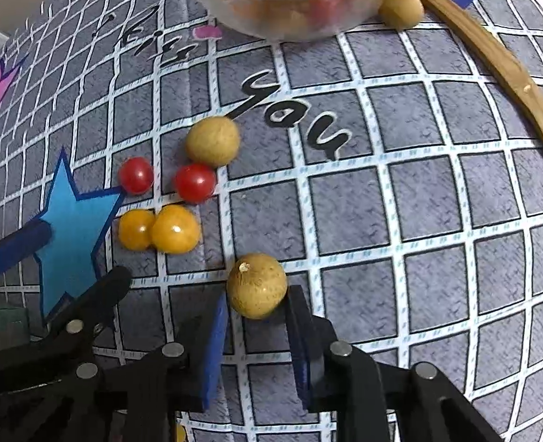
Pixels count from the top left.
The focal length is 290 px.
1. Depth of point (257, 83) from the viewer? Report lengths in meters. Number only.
0.144
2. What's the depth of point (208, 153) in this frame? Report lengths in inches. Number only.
5.0
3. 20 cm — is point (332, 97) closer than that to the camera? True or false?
true
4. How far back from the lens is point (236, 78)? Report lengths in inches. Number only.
5.8
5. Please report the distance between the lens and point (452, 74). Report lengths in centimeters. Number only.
12.4
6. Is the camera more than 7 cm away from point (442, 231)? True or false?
true
